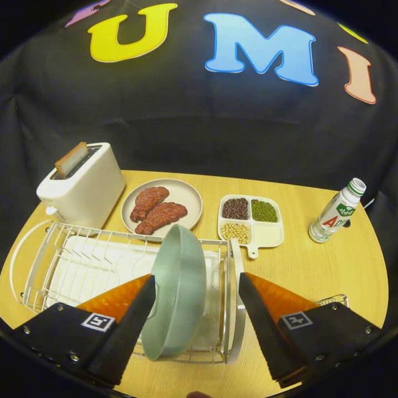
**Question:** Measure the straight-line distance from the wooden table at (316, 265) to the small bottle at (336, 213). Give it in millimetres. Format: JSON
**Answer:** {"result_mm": 145}

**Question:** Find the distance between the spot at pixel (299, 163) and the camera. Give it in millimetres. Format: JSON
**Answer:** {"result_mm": 590}

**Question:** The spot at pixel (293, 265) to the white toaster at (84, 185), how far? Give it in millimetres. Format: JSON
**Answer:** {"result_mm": 487}

